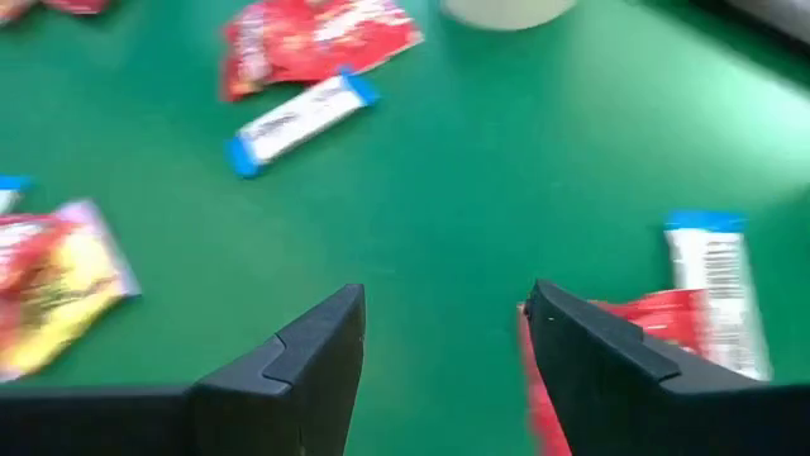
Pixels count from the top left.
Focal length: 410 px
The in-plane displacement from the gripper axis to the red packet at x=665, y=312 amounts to 11.1 cm to the right and 5.1 cm down.
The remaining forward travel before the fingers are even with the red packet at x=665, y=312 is 7.5 cm.
